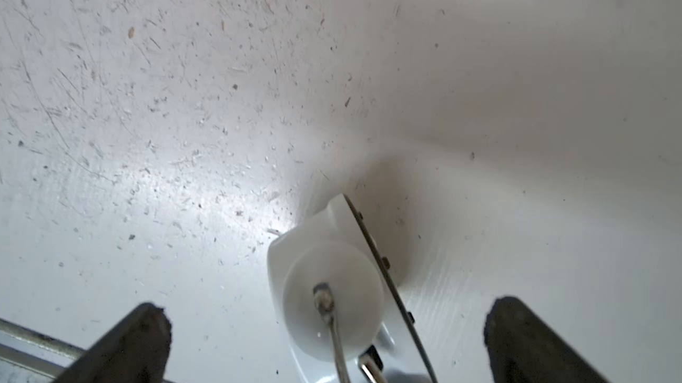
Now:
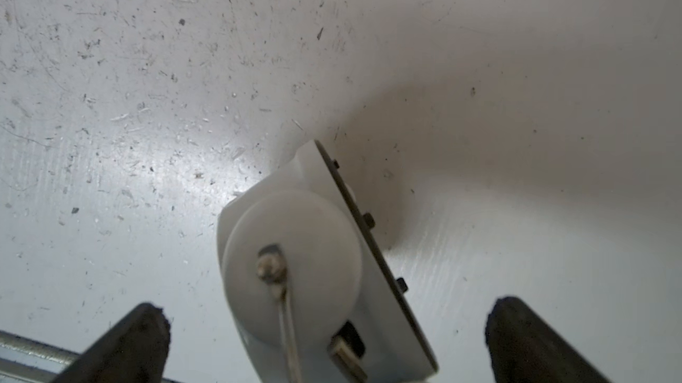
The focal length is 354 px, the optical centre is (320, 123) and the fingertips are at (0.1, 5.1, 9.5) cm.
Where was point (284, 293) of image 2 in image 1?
[331, 321]
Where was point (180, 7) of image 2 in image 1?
[234, 75]
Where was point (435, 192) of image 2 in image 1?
[438, 239]
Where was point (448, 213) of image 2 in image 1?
[449, 257]
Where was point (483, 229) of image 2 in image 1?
[478, 273]
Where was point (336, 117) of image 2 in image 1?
[357, 170]
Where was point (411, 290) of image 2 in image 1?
[417, 322]
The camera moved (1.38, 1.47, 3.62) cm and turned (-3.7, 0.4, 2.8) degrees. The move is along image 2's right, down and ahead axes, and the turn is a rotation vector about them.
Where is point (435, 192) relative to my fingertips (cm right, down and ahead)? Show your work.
Match in image 1: (438, 239)
Lens distortion: small, but non-square pixels can throw off triangulation
Depth by eye ≈ 17.8 cm
Right of the camera ≈ 5.8 cm
Down from the camera ≈ 3.2 cm
Offset = (right, down, depth) - fingertips = (5.8, 3.2, 17.8) - (0.1, 5.1, 9.5) = (5.7, -1.9, 8.3) cm
Between the fingers? no
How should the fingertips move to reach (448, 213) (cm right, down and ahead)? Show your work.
Match in image 1: (449, 257)
Lens distortion: small, but non-square pixels can throw off triangulation
Depth by eye ≈ 18.0 cm
Right of the camera ≈ 6.5 cm
Down from the camera ≈ 4.2 cm
Offset = (right, down, depth) - fingertips = (6.5, 4.2, 18.0) - (0.1, 5.1, 9.5) = (6.4, -0.9, 8.5) cm
Between the fingers? no
